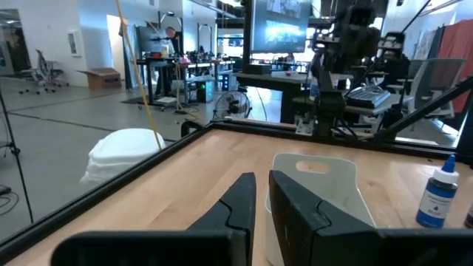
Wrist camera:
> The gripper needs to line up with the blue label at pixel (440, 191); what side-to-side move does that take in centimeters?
right 29.2
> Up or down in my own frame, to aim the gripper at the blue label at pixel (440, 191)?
down
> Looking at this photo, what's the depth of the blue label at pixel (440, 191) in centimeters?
35.5
